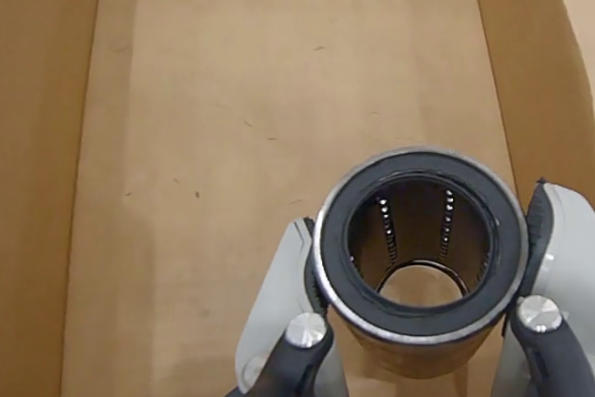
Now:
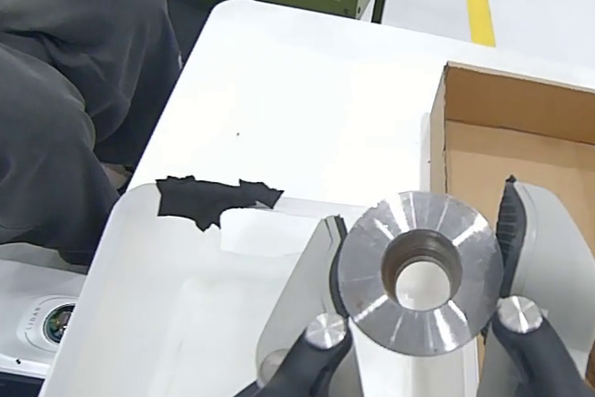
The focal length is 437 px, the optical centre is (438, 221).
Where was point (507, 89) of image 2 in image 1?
out of view
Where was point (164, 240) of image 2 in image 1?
out of view
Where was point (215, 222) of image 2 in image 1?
out of view
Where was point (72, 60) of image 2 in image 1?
out of view
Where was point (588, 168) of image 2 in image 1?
out of view
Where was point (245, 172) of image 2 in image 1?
out of view
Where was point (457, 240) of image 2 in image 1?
moved
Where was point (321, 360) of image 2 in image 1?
on the gripper
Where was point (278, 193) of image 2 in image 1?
out of view
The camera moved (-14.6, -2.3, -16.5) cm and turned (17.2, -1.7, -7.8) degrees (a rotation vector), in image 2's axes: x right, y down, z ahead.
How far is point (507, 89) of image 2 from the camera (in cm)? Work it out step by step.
Match in image 1: out of view, so can't triangulate
Depth: about 42.3 cm
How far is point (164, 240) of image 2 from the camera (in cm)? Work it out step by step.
Match in image 1: out of view, so can't triangulate
Depth: about 27.7 cm
